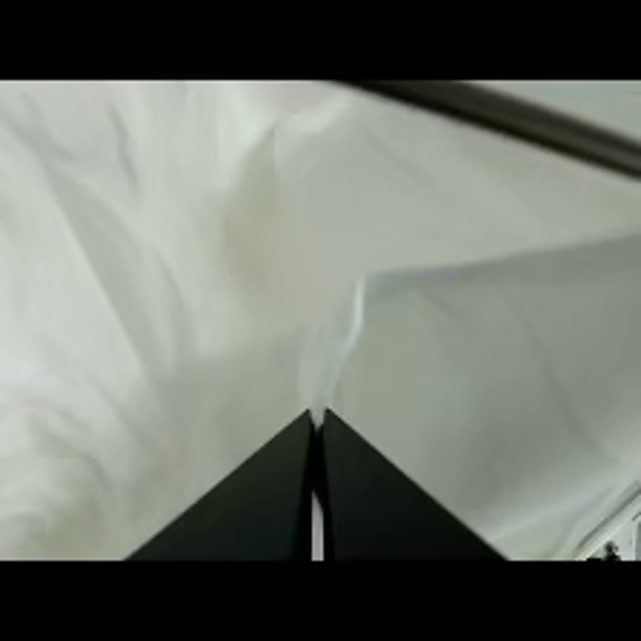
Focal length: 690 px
Input: Now find how far the surface at 178,287 is from the surface at 175,150. No need to be exact.
Output: About 2 inches
Input: Between the surface at 75,433 and the surface at 141,193, how far is it? No need to be exact.
Output: About 3 inches
Input: What's the depth of the surface at 41,107 in this frame? No need to be exact.
Output: About 8 inches
Input: If I'm looking through this camera, how far away is the surface at 75,433? No need to be exact.
Output: About 8 inches
